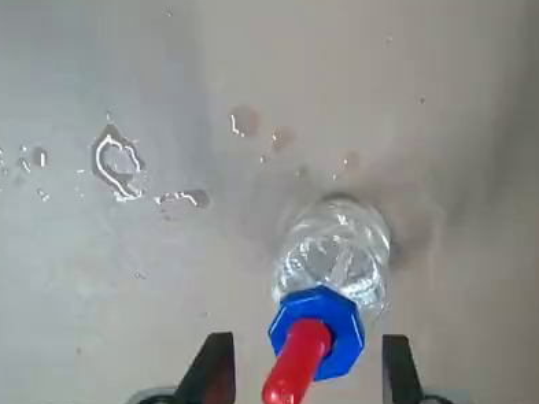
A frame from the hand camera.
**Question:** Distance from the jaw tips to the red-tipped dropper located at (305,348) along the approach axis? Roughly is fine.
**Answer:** 2 centimetres

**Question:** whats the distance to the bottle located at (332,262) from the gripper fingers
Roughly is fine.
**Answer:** 7 centimetres

